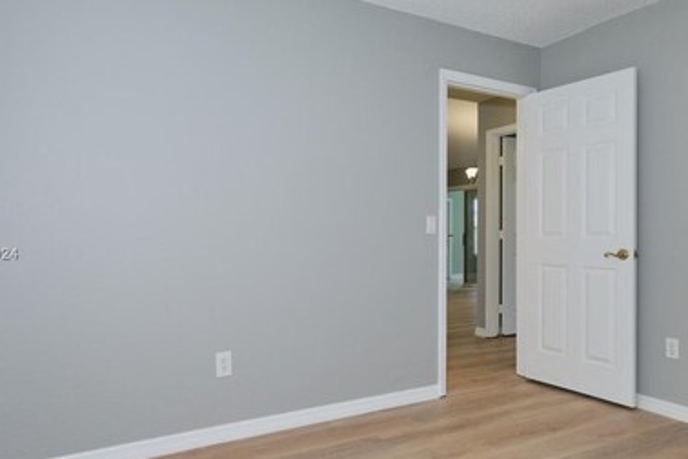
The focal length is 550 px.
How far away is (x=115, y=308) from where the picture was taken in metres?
2.56

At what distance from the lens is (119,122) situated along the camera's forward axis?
2603mm

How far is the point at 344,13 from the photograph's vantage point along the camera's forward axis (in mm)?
3261

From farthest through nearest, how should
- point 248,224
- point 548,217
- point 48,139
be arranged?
1. point 548,217
2. point 248,224
3. point 48,139

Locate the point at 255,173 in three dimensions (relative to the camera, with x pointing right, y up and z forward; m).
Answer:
(-0.46, 0.29, 2.93)

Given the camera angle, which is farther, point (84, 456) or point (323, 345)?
point (323, 345)

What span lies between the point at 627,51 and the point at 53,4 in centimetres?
323

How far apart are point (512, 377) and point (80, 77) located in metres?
3.33

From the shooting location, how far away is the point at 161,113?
8.85 ft

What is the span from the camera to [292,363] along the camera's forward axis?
3.01m

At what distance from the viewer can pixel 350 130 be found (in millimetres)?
3248

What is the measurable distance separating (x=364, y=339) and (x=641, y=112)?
2229 mm

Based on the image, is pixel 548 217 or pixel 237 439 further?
pixel 548 217

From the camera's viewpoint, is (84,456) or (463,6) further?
(463,6)

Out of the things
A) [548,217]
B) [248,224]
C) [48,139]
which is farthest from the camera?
[548,217]

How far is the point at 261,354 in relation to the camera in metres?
2.92

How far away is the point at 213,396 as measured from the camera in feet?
9.13

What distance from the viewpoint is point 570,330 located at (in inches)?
140

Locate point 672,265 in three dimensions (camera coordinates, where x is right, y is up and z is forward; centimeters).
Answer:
(195, -21, 315)

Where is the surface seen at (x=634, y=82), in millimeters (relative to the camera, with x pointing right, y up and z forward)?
(1745, 875, 3245)

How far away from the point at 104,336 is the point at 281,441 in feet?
3.33

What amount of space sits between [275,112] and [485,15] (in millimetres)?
1549

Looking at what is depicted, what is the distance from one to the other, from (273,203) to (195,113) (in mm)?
596
